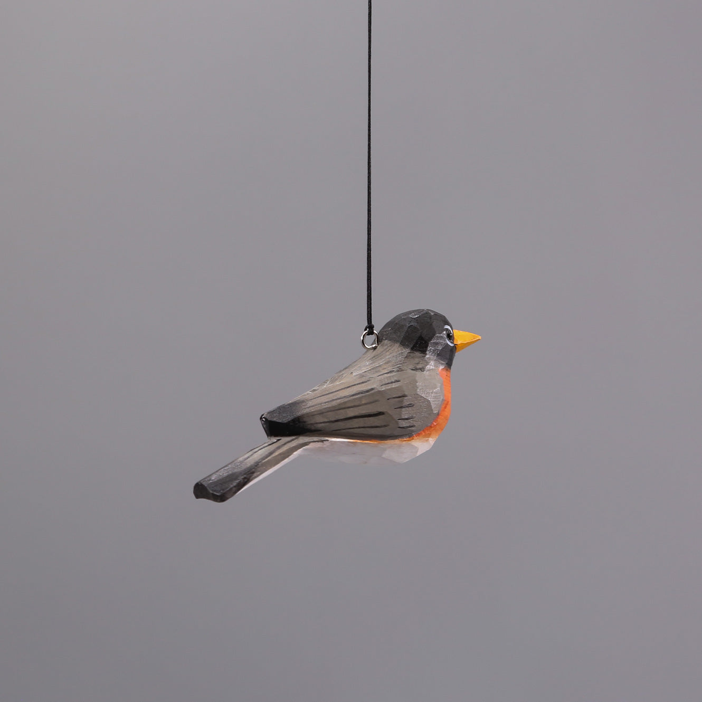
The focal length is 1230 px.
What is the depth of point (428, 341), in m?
0.409
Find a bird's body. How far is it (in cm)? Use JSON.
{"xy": [361, 406], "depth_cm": 36.8}
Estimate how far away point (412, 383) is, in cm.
38.6
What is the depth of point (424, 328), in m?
0.411
